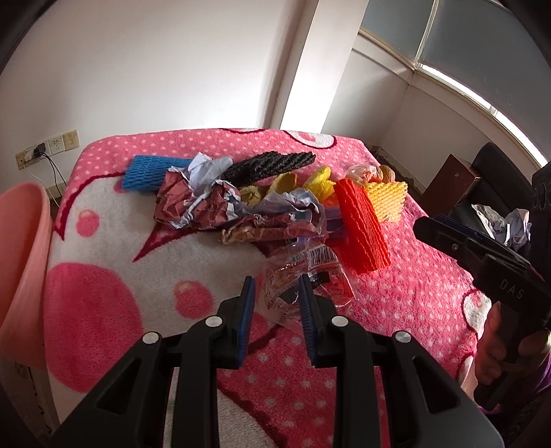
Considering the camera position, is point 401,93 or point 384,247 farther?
point 401,93

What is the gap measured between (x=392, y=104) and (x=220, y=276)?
6.439 feet

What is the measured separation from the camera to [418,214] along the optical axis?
0.293 metres

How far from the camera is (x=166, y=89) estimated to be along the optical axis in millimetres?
664

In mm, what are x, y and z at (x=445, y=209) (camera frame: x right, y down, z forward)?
(841, -89, 804)

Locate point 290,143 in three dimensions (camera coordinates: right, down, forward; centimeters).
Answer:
(2.2, -13.8, 33.1)

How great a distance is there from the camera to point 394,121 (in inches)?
61.79

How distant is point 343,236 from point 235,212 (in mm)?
103

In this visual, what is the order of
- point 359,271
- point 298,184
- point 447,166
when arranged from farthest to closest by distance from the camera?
point 447,166 > point 298,184 > point 359,271

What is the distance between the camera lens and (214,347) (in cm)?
6.8

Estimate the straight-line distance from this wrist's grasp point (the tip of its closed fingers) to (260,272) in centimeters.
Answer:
4.3

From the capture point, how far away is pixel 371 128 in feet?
5.089

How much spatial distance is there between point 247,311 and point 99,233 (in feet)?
0.540

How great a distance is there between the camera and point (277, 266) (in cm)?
15.5

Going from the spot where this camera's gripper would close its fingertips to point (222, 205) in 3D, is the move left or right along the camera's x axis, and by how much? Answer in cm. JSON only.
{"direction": "left", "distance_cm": 4.3}

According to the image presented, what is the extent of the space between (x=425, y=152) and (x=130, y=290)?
6.538ft

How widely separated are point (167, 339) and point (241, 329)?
3.2 cm

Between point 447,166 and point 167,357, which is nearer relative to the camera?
point 167,357

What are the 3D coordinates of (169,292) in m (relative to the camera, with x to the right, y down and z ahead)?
(-0.080, 0.049, 0.139)

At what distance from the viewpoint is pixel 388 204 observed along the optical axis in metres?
0.245

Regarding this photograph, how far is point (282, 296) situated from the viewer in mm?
139

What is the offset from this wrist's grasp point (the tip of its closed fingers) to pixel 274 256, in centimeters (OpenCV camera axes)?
(-0.1, -1.1, 3.9)

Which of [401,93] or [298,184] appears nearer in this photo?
[298,184]

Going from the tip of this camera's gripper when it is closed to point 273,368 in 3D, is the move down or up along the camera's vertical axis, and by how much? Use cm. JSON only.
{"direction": "down", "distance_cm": 6.0}

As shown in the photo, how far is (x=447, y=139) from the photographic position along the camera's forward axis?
1177 millimetres

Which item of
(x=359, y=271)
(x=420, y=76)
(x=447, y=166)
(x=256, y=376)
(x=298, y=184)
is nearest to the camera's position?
(x=256, y=376)

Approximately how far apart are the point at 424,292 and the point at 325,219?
5.93 inches
